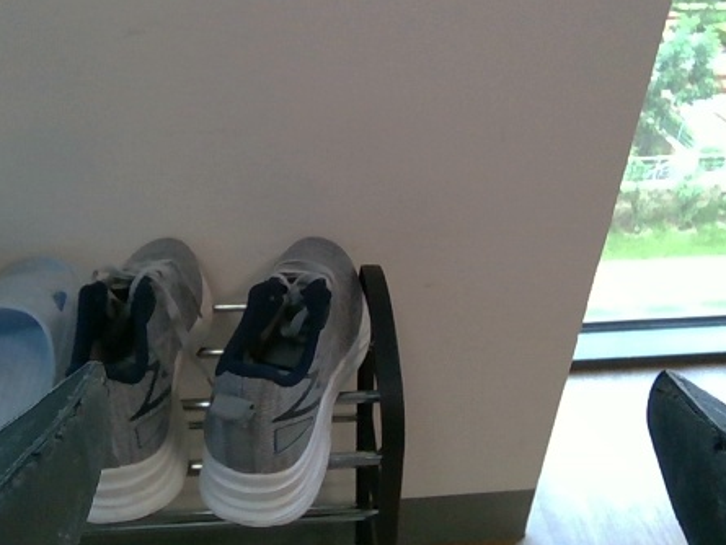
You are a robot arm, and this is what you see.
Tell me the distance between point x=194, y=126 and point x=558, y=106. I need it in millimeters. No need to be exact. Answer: 317
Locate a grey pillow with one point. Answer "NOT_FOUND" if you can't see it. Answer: NOT_FOUND
